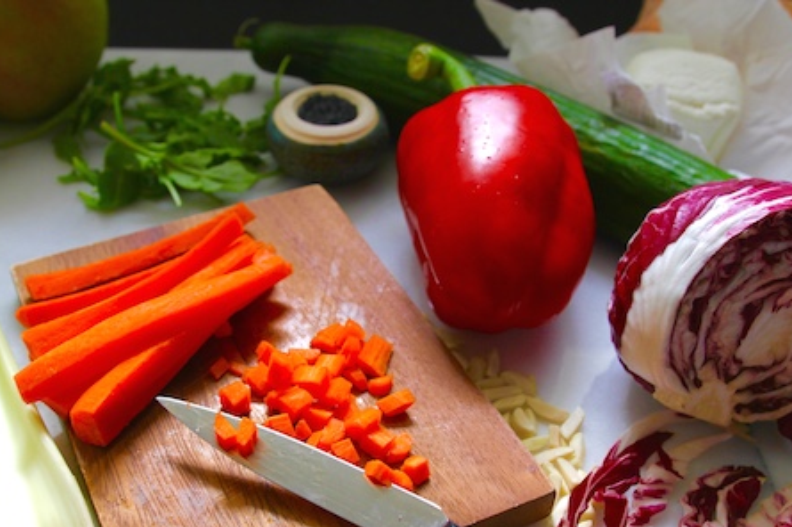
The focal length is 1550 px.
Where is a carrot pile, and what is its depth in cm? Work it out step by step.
Location: (136, 321)
Edges: (22, 396), (257, 239)
Size in the image = √((257 − 22)² + (396 − 239)²) = 283 px
Actual size ≈ 10.8 cm
Depth = focal length × actual size / size in the image = 1550 × 10.8 / 283 = 59.2 cm
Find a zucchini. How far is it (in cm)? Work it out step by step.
Location: (399, 97)
Edges: (250, 25), (727, 178)
Size in the image = √((727 − 250)² + (178 − 25)²) = 501 px
Actual size ≈ 23.3 cm
Depth = focal length × actual size / size in the image = 1550 × 23.3 / 501 = 72.1 cm
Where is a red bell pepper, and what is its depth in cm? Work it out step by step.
Location: (493, 200)
Edges: (444, 54), (522, 324)
Size in the image = √((522 − 444)² + (324 − 54)²) = 281 px
Actual size ≈ 11.0 cm
Depth = focal length × actual size / size in the image = 1550 × 11.0 / 281 = 60.7 cm
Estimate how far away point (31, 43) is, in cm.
71.2
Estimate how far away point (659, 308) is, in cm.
56.1
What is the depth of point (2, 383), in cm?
59.7
